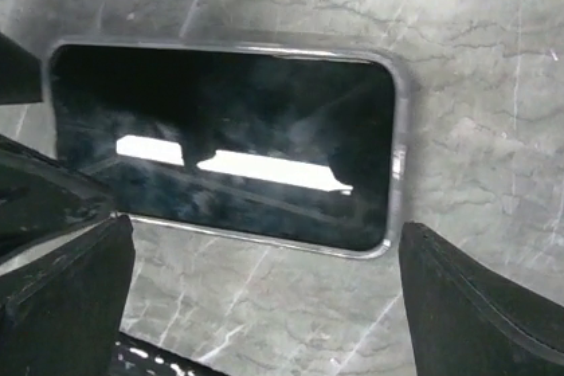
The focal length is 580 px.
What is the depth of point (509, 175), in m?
0.195
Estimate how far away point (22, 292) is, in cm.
9.3
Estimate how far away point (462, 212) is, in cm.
20.4
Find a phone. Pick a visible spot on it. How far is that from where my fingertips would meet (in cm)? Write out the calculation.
Where the fingertips would meet: at (263, 230), depth ≈ 14.9 cm
Phone: at (241, 138), depth ≈ 22.8 cm
Forward = object depth - fingertip depth = 22.8 - 14.9 = 7.9 cm
Right of the fingertips ≈ -1.2 cm
Down from the fingertips ≈ -2.6 cm
Total distance = √(forward² + right² + down²) = √(7.9² + (-1.2)² + (-2.6)²) = 8.4 cm
